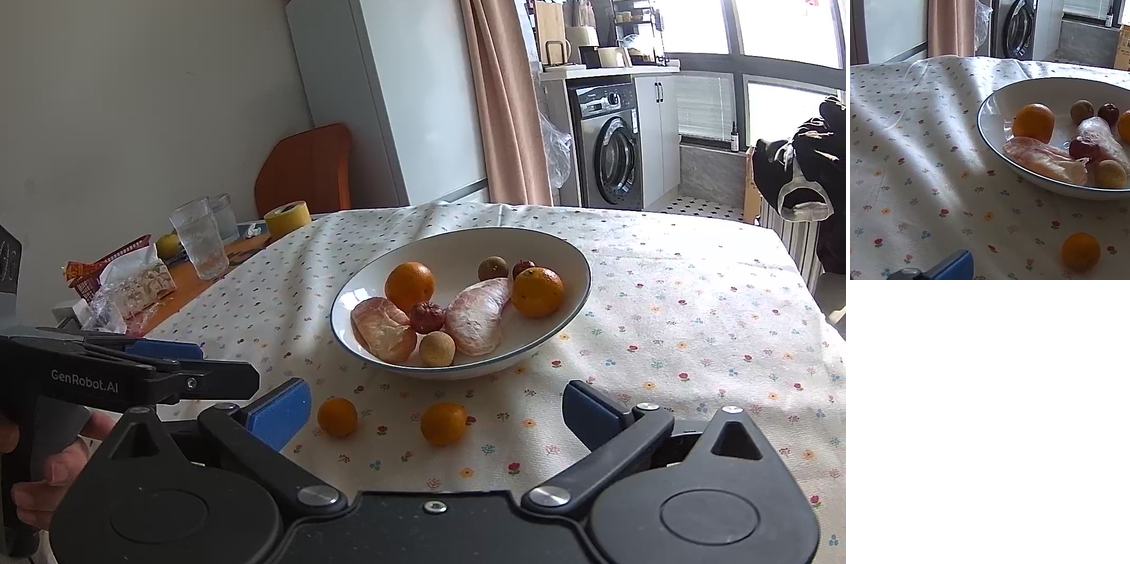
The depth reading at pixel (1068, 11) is 2.735 m.
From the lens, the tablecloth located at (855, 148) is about 0.326 m away.
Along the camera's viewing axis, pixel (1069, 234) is 0.224 m out.
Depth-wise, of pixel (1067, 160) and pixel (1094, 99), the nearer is pixel (1067, 160).
